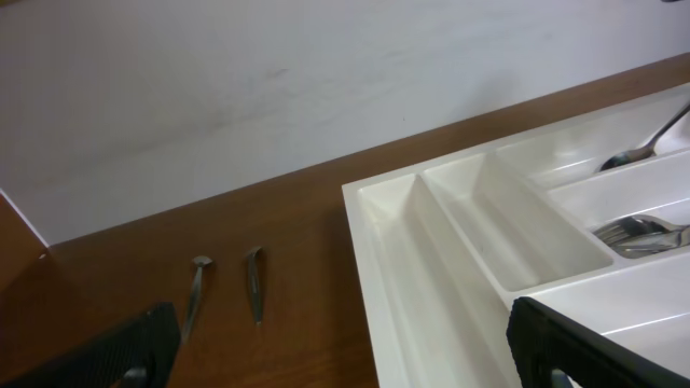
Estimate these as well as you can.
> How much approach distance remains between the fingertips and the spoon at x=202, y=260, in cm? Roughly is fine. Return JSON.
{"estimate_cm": 30}
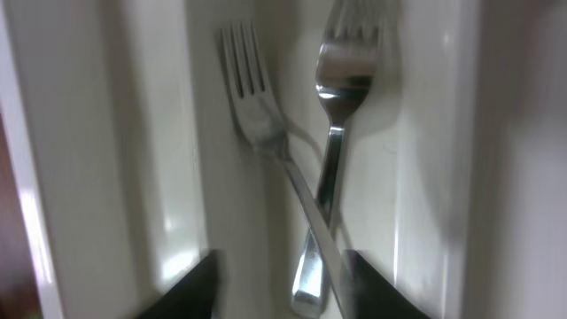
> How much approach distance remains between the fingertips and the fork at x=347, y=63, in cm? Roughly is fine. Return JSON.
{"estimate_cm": 8}
